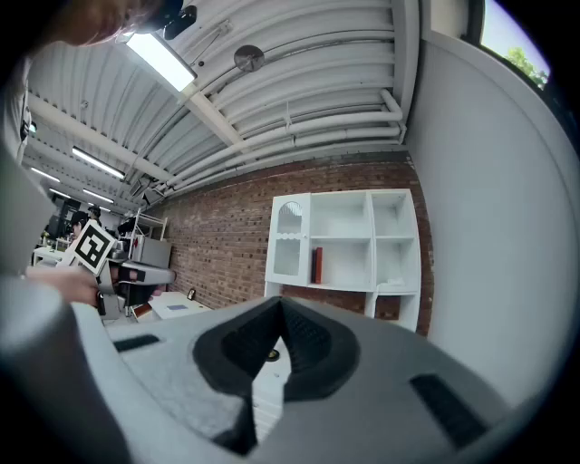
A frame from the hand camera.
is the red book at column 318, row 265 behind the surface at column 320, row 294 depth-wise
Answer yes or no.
no
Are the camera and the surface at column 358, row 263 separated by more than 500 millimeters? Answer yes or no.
yes
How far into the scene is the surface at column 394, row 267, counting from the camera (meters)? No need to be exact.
0.86 meters
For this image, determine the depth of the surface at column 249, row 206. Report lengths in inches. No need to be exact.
61 inches
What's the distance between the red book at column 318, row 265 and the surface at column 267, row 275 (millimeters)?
363 millimeters
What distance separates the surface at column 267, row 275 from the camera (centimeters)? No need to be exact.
94 centimeters
